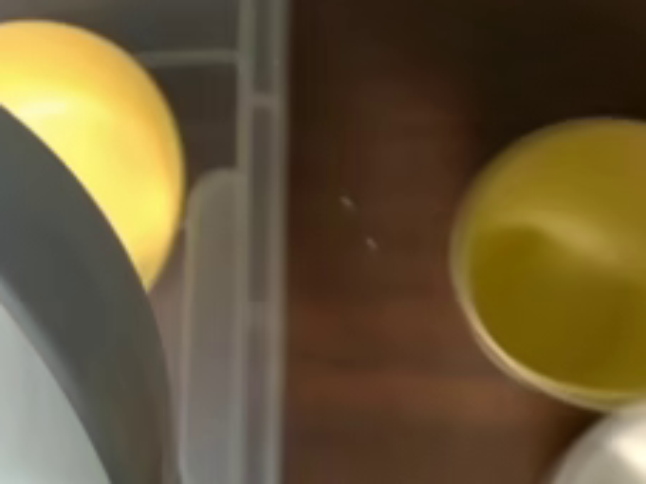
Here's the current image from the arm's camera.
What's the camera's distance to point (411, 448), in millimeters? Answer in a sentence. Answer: That's 328 millimeters.
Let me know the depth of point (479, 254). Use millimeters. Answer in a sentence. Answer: Its depth is about 330 millimeters.
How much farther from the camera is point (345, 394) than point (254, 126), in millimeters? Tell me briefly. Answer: by 117 millimeters
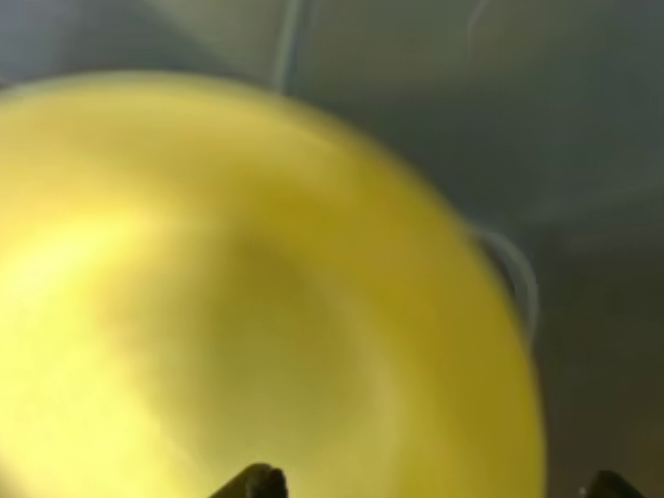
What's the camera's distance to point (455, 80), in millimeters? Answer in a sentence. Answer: That's 179 millimeters.
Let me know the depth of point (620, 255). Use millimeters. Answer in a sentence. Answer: Its depth is about 185 millimeters.
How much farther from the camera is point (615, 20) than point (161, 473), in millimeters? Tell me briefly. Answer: by 43 millimeters
